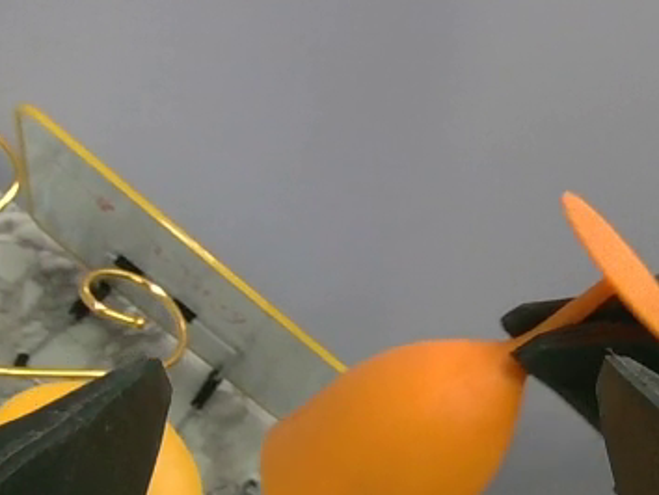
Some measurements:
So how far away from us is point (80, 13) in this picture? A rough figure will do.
76 cm
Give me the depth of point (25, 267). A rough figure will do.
77 cm
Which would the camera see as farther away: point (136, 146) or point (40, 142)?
Point (136, 146)
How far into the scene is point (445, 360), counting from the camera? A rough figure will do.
28 cm
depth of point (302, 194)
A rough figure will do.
78 cm
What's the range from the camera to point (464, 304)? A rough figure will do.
78 cm
